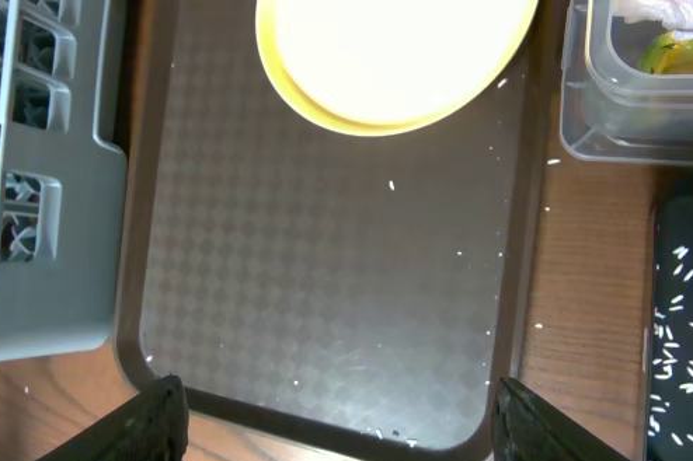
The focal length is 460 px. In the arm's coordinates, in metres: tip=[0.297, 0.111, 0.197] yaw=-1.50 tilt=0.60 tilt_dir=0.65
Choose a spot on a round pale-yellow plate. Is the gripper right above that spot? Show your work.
Round pale-yellow plate: pixel (380, 63)
Where the gripper would land: (450, 326)
Error right in the picture ~ -0.042 m
Error up in the picture ~ 0.174 m
Picture right, in the arm's axes = (cos(yaw), sin(yaw)) = (cos(-1.50), sin(-1.50)) = (0.071, -0.997)
Picture up, in the arm's axes = (-sin(yaw), cos(yaw)) = (0.997, 0.071)
Move = error right * picture right + error up * picture up = -0.042 * (0.071, -0.997) + 0.174 * (0.997, 0.071) = (0.170, 0.054) m
Target = tip + move = (0.297, 0.111) + (0.170, 0.054) = (0.467, 0.165) m
Distance to move = sqrt(0.170**2 + 0.054**2) = 0.178 m
Lined up (within 0.02 m)? 0.178 >= 0.02, so no
